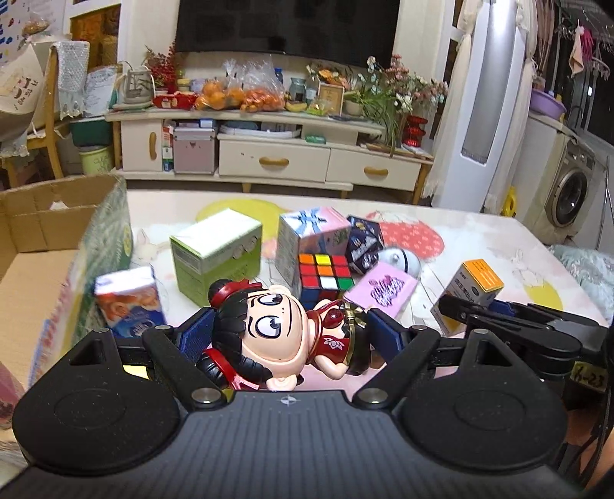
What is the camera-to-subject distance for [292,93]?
4.596 ft

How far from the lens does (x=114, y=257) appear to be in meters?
0.246

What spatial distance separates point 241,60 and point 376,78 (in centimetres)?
74.6

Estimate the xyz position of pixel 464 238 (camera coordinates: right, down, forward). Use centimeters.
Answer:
(31.9, -1.1, 45.8)

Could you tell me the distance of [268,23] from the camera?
1.169 meters

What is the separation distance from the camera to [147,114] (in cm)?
114.3

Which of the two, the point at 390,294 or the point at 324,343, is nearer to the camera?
the point at 324,343

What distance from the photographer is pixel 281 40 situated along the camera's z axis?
1.233m

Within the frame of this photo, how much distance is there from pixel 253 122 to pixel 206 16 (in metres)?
0.688

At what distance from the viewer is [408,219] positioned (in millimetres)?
485

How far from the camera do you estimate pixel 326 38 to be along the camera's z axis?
123.8 centimetres

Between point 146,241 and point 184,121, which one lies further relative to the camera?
point 184,121

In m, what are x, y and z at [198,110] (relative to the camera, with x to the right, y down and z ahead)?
(-0.430, -0.614, 1.167)

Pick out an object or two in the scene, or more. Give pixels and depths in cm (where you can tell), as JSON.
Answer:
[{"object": "doll", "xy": [276, 338], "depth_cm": 11.6}, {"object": "cream cabinet", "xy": [269, 161], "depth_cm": 133.0}, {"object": "pastel-patterned bench", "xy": [479, 246], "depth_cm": 43.9}, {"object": "cardboard box", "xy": [42, 246]}]

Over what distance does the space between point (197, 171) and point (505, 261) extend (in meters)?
1.308

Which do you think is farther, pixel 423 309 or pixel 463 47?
pixel 463 47

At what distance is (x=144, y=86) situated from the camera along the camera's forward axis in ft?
3.825

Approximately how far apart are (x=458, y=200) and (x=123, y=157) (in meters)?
1.865
